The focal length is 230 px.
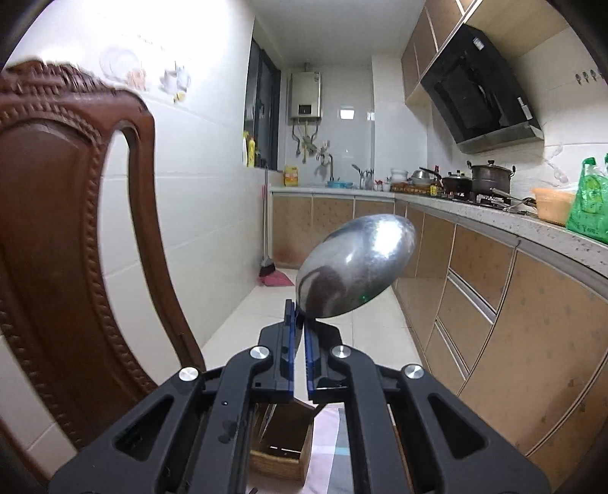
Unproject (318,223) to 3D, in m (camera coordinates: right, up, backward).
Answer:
(0.168, 0.222, -2.149)

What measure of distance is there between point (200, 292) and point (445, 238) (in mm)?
1213

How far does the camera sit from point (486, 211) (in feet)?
1.82

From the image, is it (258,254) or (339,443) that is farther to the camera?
(258,254)

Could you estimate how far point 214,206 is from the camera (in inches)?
47.52

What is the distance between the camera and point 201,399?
2.43 inches

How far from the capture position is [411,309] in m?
1.30

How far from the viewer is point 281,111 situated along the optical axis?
7.747ft

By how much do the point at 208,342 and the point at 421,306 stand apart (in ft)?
3.91

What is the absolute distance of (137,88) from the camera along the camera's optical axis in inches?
20.31

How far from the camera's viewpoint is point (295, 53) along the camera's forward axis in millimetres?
1885

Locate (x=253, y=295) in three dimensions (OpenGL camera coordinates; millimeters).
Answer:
(-358, -368, -1745)

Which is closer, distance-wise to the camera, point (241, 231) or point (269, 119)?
point (241, 231)

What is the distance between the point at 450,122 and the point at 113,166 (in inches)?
78.54

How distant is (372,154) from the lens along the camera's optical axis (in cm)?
226.3

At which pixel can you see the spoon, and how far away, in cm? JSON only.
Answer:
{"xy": [357, 266], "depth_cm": 9.0}

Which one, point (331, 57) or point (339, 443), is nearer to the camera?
point (339, 443)

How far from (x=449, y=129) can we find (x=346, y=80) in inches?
54.87
